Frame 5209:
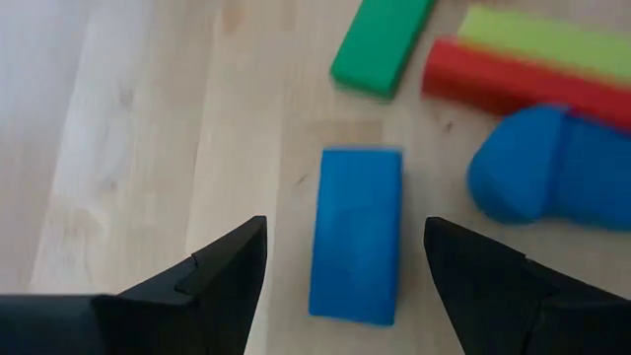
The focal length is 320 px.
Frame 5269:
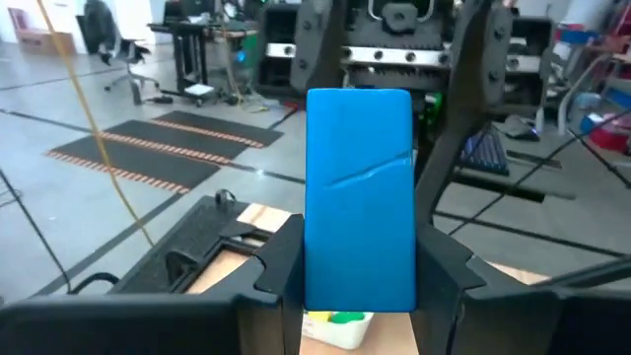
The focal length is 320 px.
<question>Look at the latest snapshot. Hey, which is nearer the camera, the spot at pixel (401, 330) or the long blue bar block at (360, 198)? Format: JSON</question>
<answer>{"answer": "long blue bar block at (360, 198)"}</answer>
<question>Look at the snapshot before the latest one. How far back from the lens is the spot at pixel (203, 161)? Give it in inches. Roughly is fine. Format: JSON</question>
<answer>{"answer_in": 6}</answer>
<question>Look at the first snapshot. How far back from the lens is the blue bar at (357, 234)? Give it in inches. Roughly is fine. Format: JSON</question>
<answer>{"answer_in": 5}</answer>
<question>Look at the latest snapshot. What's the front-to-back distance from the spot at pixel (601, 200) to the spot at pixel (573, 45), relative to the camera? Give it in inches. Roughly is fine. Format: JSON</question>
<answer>{"answer_in": 95}</answer>
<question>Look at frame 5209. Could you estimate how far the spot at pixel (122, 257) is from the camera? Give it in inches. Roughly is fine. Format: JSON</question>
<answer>{"answer_in": 6}</answer>
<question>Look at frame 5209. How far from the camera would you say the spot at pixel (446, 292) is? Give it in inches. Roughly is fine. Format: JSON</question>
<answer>{"answer_in": 4}</answer>
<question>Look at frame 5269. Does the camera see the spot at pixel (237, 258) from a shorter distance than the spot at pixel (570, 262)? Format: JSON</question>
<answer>{"answer": true}</answer>
